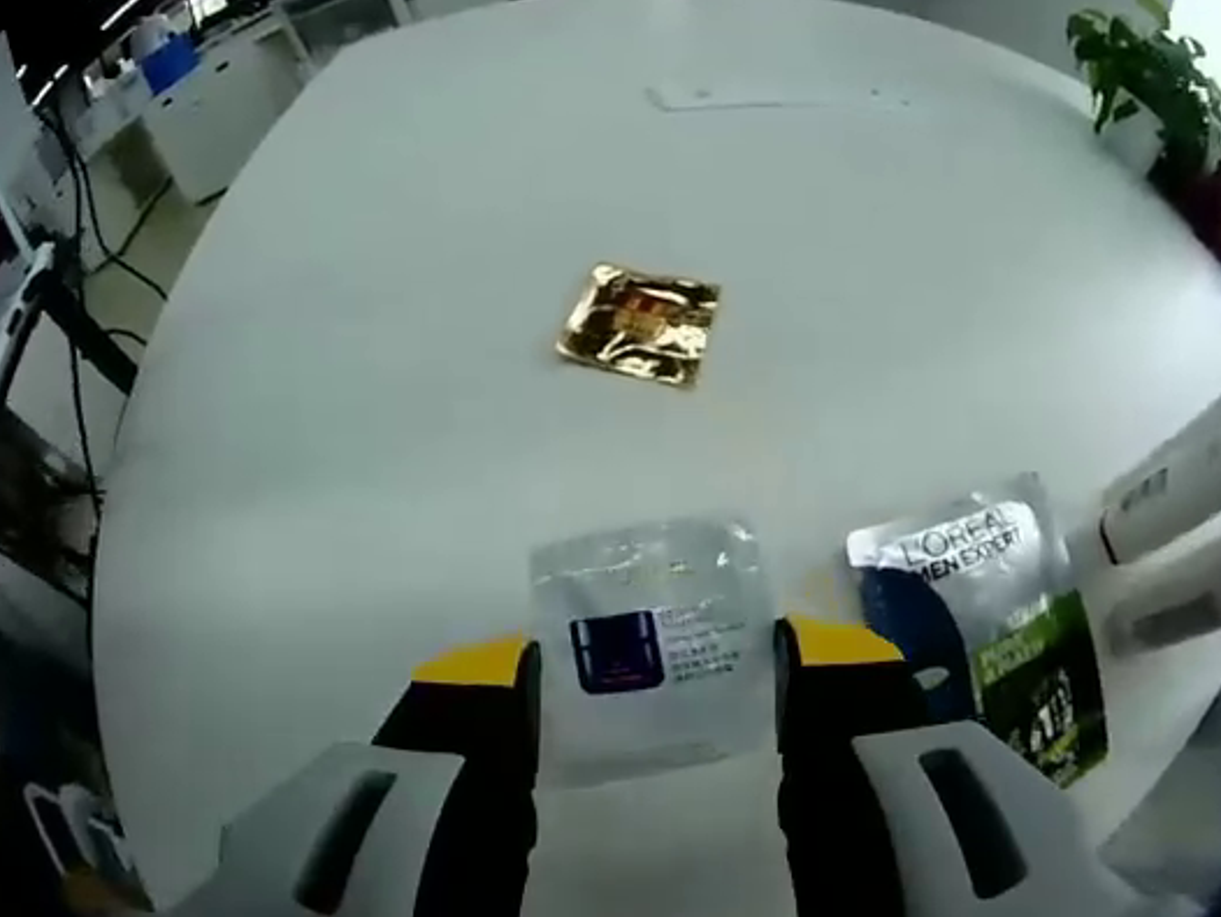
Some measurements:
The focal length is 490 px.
Which half of the photo should I crop off to keep the green-and-black sachet near (983,611), left or right? Left
If the green-and-black sachet near (983,611) and the gold packet near (639,323) were packed into a tray keeping their left-to-right order from the photo, which end would the gold packet near (639,323) go in, left or right? Left
In a depth image where larger numbers mean farther from the camera, which would have the larger value, the green-and-black sachet near (983,611) or the gold packet near (639,323)? The gold packet
